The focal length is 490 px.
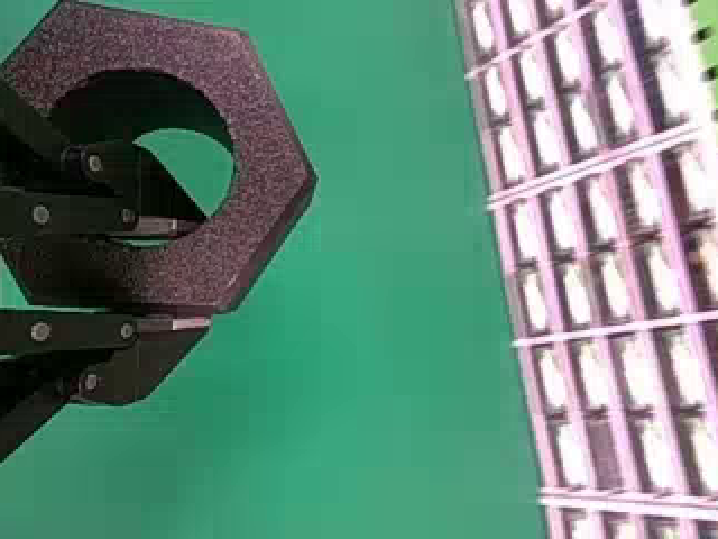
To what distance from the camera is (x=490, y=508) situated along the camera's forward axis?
442mm

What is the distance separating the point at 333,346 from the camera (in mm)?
373

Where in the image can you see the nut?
(268, 169)

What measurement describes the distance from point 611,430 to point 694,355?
0.355 feet

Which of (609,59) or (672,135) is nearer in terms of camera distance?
(672,135)

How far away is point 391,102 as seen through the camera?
0.48 meters

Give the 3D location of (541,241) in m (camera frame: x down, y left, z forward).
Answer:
(-0.030, -0.198, 0.508)

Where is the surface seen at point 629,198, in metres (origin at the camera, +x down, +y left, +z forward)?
(-0.068, -0.260, 0.443)

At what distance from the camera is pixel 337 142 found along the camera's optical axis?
421 millimetres

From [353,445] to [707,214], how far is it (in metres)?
0.36

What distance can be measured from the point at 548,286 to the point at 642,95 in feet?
0.68

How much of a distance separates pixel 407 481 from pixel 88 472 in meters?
0.23

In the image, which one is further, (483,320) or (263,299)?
(483,320)

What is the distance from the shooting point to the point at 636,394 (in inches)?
17.15

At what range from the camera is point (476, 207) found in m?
0.54

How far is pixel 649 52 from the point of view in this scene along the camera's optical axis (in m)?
0.44

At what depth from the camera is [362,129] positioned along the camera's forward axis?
1.456 feet
